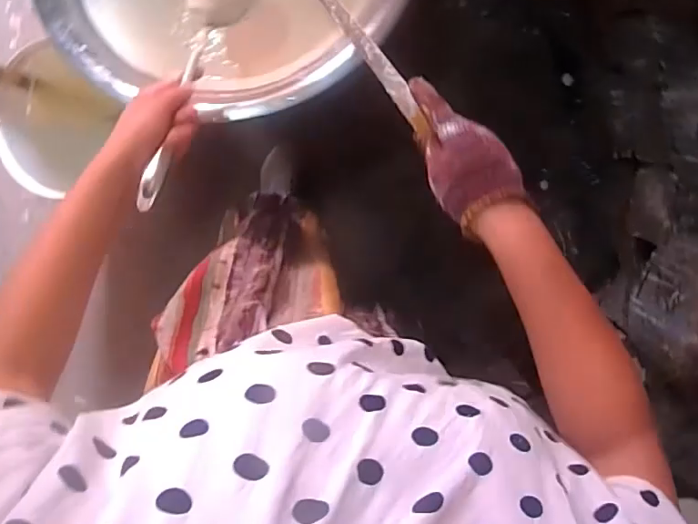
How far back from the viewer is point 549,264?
1.482 feet

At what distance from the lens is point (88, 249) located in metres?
0.435

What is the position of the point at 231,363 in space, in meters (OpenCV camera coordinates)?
(-0.070, 0.063, 0.331)

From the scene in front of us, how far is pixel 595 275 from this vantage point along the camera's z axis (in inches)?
56.11

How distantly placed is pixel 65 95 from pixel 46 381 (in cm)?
56.6

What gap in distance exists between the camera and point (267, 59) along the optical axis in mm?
769

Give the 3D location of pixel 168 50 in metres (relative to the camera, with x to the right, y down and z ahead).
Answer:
(-0.282, -0.325, 0.792)

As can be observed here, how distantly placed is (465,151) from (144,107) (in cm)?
30.0

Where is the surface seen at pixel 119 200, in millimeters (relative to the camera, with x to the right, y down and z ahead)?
(-201, -50, 459)

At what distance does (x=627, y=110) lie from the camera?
1.214 metres

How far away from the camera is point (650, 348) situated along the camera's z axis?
1082mm

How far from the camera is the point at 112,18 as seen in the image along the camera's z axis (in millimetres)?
748

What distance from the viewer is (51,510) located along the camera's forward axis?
0.672 feet

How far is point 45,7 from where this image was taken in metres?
0.614
